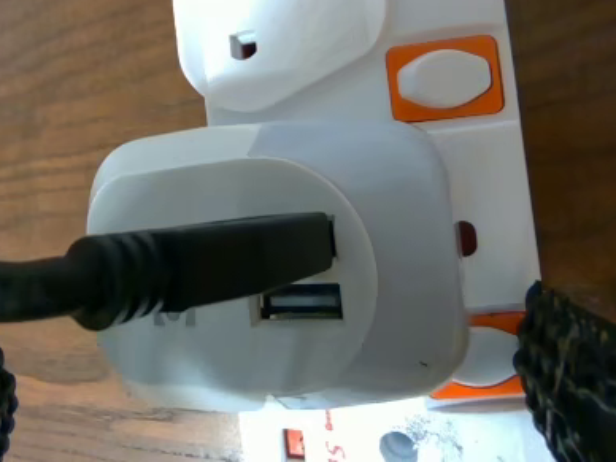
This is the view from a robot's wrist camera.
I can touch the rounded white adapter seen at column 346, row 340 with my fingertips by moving 15 millimetres to the right, 19 millimetres up and 15 millimetres back.
